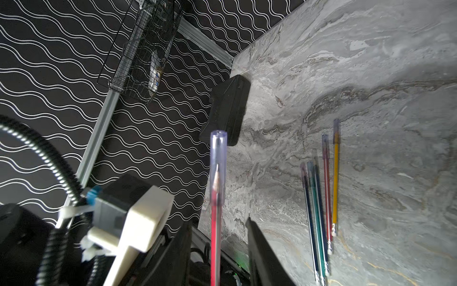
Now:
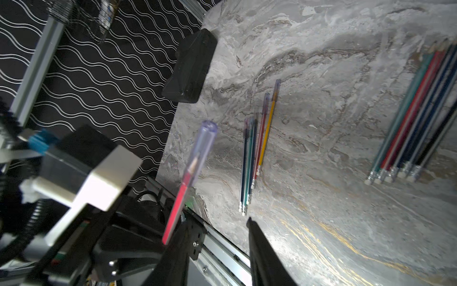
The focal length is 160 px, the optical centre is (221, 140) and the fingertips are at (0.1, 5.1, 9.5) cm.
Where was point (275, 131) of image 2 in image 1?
[346, 179]
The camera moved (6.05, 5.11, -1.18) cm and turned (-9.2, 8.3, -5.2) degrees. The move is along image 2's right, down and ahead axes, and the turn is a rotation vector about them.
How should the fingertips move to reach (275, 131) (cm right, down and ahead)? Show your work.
Same point in image 1: (346, 179)
Lens distortion: small
With the camera's turn undone = (346, 179) rotated by (9.2, -8.3, 5.2) degrees = (307, 159)
Disparity in x = 307 - 275 = 32 px
Pixels from centre = 307 - 221 = 86 px
Depth = (focal length * move right - pixels from centre * move ahead) / disparity = (160 * 6.05 - 86 * (-1.18)) / 32 = (968 - (-101.48)) / 32 = 1069.48 / 32 = 33.4 cm
Right of the camera ~ 11.2 cm
Down from the camera ~ -1.7 cm
From the fingertips = (right, down, depth) - fingertips = (11.2, -1.7, 33.4) - (0.1, 5.1, 9.5) = (11.1, -6.8, 23.9) cm
Between the fingers? no
